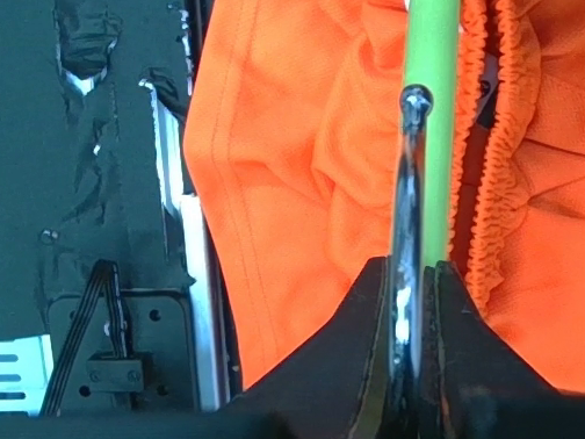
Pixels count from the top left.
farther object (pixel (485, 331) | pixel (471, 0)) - pixel (471, 0)
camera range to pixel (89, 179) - 15 in
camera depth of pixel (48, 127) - 15 in
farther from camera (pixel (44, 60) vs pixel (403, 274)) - pixel (44, 60)
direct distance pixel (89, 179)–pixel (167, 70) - 3 in
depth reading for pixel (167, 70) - 14 in
